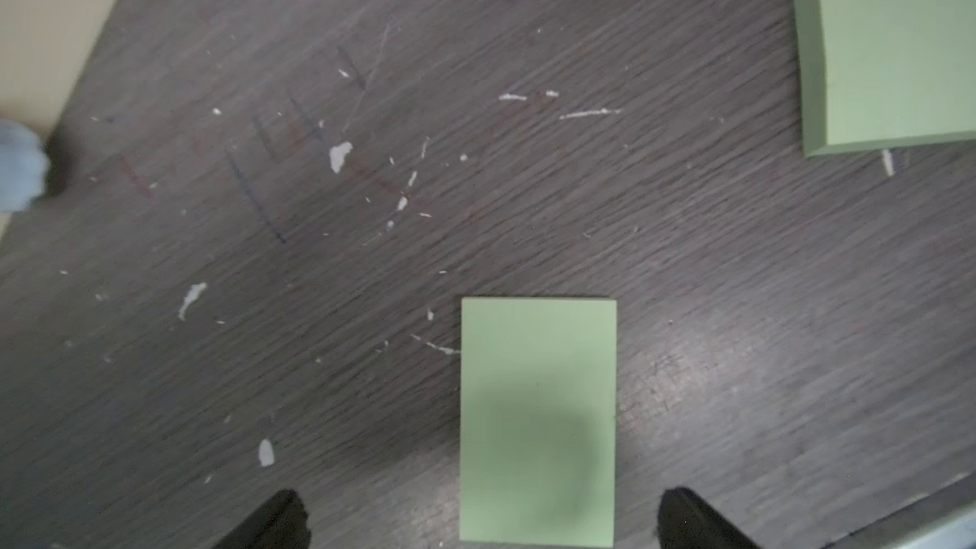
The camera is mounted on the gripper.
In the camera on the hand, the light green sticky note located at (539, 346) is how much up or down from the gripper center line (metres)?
up 0.015
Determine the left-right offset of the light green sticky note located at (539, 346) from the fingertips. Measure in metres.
right 0.022
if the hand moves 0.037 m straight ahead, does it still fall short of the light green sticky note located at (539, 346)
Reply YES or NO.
YES
